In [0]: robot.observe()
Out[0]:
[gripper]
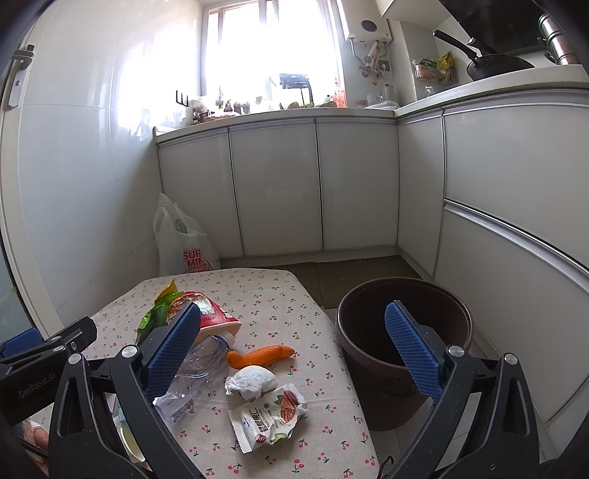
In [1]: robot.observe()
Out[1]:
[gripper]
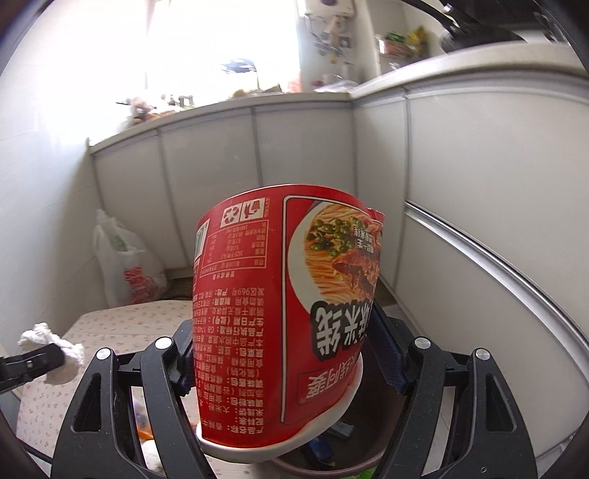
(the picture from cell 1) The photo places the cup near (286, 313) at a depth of 6.7cm.
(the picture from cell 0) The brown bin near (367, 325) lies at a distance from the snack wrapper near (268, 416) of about 31.7cm.
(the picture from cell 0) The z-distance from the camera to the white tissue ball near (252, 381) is 24.0cm.
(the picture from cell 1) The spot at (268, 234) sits 7.3cm from the camera.
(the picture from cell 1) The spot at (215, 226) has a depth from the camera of 8.1cm.
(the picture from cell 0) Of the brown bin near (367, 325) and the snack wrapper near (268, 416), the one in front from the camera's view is the snack wrapper.
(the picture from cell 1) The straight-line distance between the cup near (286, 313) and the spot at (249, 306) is 1.2cm.
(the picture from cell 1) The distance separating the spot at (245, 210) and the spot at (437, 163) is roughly 50.0cm.
